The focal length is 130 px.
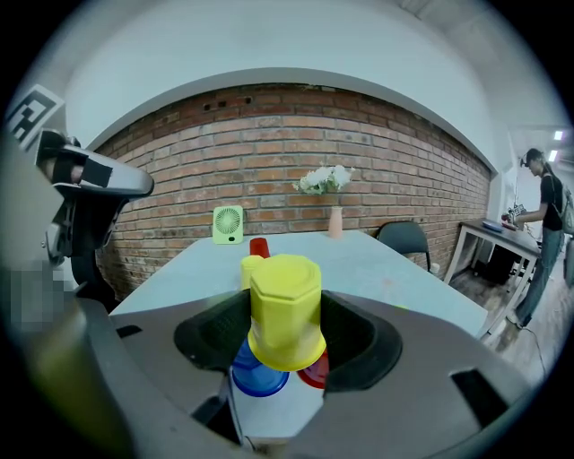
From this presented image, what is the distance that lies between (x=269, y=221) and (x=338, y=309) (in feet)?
1.798

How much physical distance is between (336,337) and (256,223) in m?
0.565

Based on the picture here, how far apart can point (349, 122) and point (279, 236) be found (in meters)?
0.622

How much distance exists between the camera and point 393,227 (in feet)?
1.997

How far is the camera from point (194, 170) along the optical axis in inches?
20.38

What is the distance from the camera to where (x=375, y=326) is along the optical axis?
45mm

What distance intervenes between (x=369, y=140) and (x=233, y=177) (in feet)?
2.154

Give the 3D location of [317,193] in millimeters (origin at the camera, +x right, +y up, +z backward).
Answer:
(112, 123, -489)

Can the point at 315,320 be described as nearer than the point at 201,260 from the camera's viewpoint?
Yes

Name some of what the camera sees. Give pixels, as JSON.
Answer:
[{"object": "red cup", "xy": [314, 369]}, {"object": "blue cup", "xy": [257, 377]}]

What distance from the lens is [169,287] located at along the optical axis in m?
0.262

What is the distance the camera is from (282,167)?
21.55 inches

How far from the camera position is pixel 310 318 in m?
0.084

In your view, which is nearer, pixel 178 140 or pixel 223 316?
pixel 223 316

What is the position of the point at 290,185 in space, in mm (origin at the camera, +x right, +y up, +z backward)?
(13, 177, -567)

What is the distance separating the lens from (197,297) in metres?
0.246

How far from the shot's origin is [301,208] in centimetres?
59.7

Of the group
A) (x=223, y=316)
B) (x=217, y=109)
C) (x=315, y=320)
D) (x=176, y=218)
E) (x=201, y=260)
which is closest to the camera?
(x=223, y=316)
